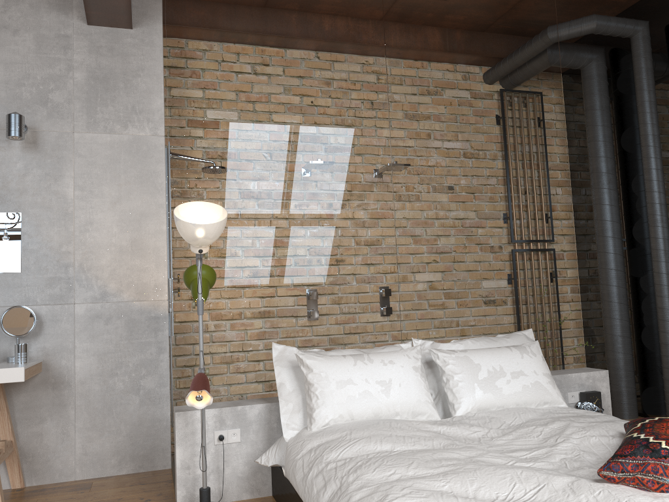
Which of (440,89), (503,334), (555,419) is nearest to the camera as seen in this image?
(555,419)

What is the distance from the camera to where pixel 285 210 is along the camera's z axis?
3.56 meters

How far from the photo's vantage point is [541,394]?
3223 millimetres

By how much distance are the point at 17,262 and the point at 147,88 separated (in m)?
1.43

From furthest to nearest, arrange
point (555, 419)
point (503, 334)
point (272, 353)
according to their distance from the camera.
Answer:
point (503, 334)
point (272, 353)
point (555, 419)

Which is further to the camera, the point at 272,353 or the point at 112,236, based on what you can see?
the point at 112,236

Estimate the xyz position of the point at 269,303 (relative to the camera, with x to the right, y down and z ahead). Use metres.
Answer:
(-0.39, 0.31, 3.47)

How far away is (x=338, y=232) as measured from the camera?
364cm

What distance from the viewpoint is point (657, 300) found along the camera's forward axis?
429 cm

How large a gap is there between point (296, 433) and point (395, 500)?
3.69 ft

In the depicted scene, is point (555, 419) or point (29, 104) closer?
point (555, 419)

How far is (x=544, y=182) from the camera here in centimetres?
416

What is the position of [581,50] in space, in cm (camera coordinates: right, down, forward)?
(207, -167, 484)

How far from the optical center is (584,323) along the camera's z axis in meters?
5.37

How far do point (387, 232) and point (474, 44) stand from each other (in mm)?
1527

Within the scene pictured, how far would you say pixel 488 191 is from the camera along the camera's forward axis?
4008 mm

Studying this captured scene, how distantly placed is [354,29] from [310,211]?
1268mm

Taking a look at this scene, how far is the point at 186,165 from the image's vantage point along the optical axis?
3402mm

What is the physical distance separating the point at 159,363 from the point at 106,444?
591 millimetres

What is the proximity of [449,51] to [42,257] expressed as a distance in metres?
3.04

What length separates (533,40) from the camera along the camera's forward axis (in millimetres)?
4252

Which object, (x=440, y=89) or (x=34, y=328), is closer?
(x=34, y=328)

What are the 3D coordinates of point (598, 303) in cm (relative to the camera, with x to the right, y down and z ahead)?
(237, 47, 520)
